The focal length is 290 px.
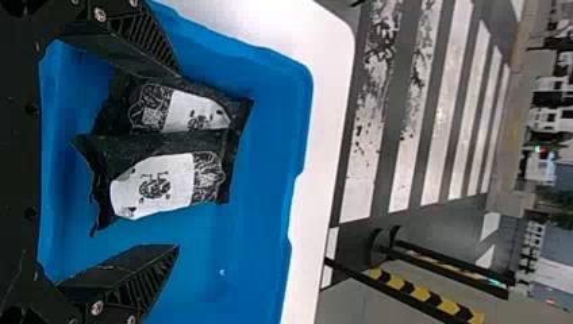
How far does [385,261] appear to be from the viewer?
256.5 cm

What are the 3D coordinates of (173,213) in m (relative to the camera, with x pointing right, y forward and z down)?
(-0.121, 0.313, 0.057)

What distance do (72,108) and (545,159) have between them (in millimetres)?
9805

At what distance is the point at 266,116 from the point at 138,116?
143mm

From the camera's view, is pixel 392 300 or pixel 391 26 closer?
pixel 391 26

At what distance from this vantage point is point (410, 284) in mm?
2235

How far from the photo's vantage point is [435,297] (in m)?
2.082

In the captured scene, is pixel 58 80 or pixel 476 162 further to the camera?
pixel 476 162

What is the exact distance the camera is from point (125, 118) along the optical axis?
24.9 centimetres

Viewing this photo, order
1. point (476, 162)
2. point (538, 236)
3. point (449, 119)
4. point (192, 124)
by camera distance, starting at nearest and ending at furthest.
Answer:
point (192, 124) < point (449, 119) < point (476, 162) < point (538, 236)

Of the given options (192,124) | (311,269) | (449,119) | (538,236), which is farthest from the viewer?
(538,236)

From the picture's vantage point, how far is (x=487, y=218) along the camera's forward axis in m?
5.827

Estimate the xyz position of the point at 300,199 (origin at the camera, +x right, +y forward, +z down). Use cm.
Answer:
(2.1, 45.5, 5.9)

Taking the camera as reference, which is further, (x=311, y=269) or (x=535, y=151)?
(x=535, y=151)

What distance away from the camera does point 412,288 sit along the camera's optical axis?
2.194 meters

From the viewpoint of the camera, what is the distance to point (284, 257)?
13.50 inches

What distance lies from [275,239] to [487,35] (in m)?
4.673

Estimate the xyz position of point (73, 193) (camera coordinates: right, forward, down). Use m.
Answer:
(-0.180, 0.245, 0.028)

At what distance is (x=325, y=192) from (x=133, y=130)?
0.326 metres

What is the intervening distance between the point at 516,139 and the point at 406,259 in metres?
5.434

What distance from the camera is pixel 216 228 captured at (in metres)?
0.354

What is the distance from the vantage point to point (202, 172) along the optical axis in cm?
26.3

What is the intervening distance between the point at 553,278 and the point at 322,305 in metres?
10.557
